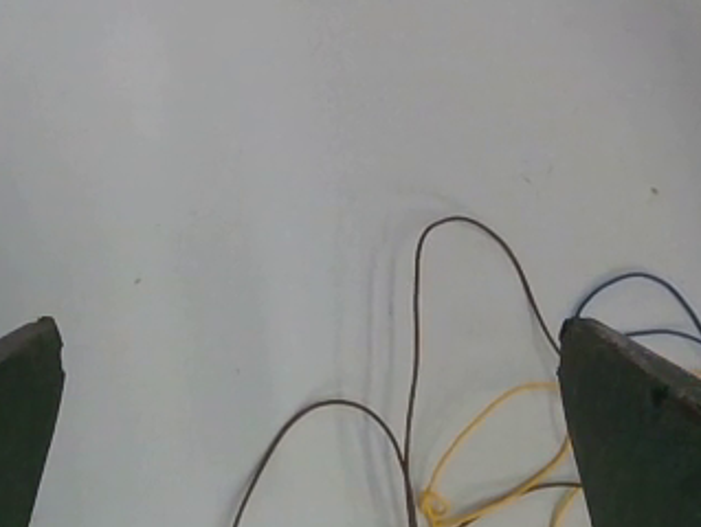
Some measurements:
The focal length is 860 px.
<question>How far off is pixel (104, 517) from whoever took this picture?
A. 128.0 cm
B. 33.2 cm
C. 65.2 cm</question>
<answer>B</answer>
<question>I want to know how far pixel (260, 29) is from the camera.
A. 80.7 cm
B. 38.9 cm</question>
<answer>B</answer>
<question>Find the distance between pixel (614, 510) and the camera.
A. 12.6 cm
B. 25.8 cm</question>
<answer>A</answer>
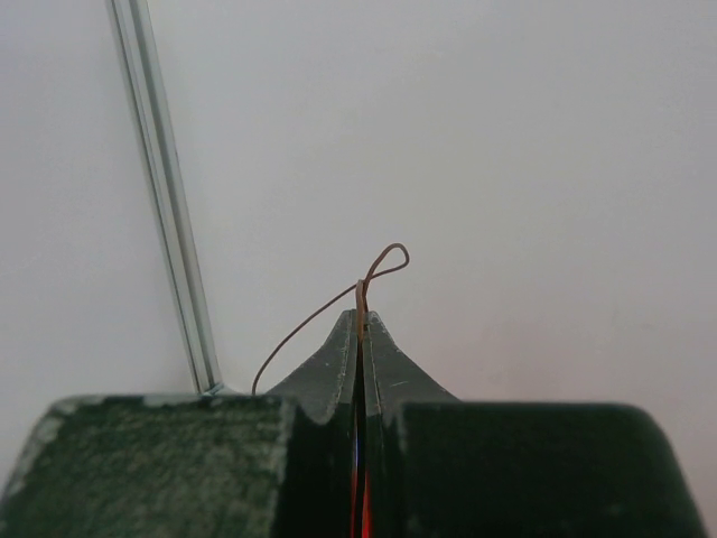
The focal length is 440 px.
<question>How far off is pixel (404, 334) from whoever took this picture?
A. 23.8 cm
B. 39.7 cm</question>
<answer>B</answer>
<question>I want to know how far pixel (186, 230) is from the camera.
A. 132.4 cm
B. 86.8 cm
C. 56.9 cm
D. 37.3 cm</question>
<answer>C</answer>
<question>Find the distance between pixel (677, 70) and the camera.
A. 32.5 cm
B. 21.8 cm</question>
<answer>B</answer>
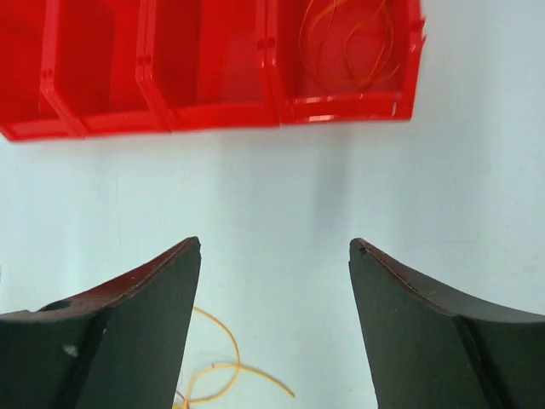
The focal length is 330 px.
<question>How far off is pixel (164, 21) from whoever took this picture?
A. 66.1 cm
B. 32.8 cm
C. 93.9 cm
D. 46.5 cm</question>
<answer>B</answer>
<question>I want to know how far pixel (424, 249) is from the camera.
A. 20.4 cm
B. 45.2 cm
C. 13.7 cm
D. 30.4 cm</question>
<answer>D</answer>
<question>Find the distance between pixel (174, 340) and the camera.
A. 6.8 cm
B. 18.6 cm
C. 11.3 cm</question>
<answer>C</answer>
